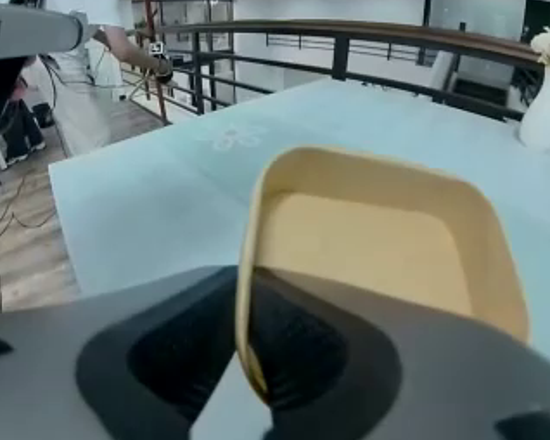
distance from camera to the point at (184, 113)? Around 96.0 in.
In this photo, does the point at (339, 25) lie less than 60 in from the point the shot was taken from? yes
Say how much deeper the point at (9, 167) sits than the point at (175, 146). The gap is 44.7 in.
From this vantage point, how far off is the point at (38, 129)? I'd estimate 68.6 in.
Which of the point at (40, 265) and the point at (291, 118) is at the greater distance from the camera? The point at (40, 265).
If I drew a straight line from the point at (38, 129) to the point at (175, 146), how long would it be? Best guess: 94.6 in.
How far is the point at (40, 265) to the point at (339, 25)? Around 71.8 in, point to point.
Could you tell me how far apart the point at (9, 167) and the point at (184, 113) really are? Straight line: 70.2 in.
